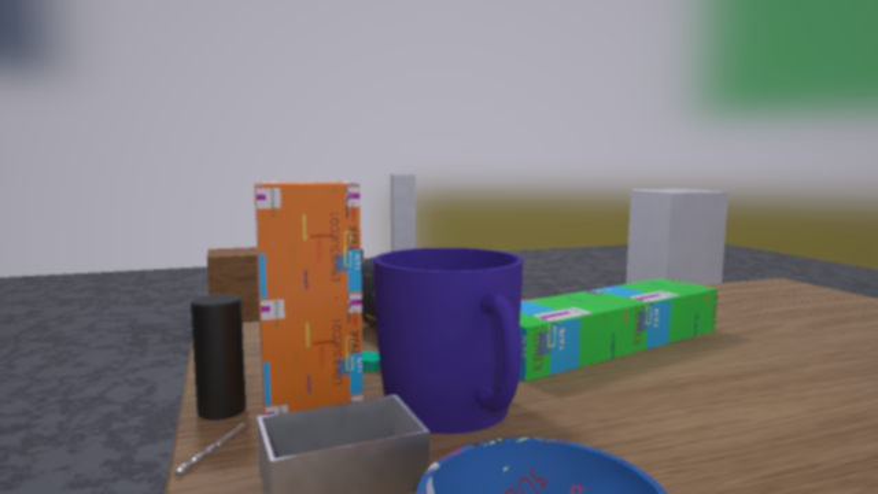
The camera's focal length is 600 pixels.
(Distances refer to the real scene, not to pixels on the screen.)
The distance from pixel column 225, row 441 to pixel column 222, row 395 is 1.5 inches.
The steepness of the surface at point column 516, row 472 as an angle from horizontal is 48 deg.
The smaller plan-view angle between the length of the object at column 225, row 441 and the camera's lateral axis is 74 deg.
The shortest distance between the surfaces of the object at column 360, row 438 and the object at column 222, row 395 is 2.8 inches.
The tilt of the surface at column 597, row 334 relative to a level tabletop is 90 deg.
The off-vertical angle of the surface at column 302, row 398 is 0 deg.
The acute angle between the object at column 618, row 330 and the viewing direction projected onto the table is 56 deg.
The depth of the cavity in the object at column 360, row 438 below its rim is 1.1 inches.
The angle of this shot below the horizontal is 8 deg.
